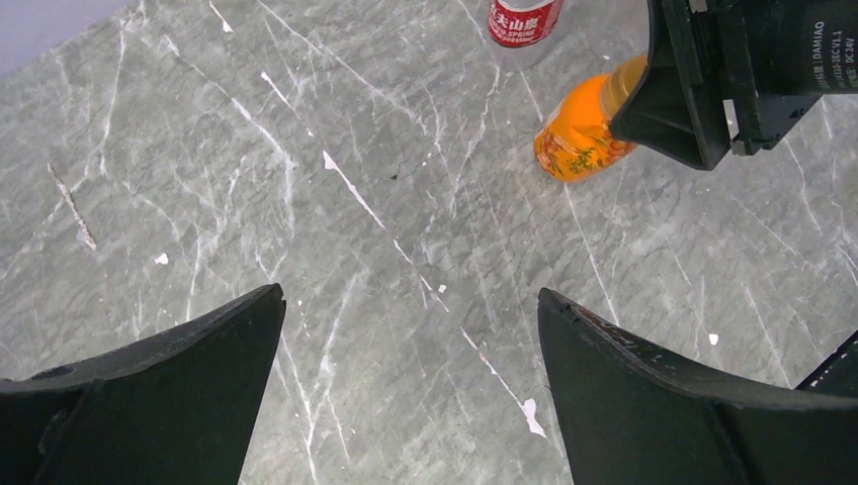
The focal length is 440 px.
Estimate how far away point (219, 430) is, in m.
0.105
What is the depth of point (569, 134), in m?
0.323
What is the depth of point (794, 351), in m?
0.382
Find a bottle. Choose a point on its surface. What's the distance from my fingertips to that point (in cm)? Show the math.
Where the fingertips would meet: pixel (409, 296), depth ≈ 14.9 cm
Bottle: pixel (576, 147), depth ≈ 32.6 cm
Ahead = object depth − fingertip depth = 32.6 − 14.9 = 17.7 cm
Right of the fingertips ≈ 11.7 cm
Down from the fingertips ≈ -9.1 cm
Straight-line distance = √(ahead² + right² + down²) = √(17.7² + 11.7² + (-9.1)²) = 23.1 cm
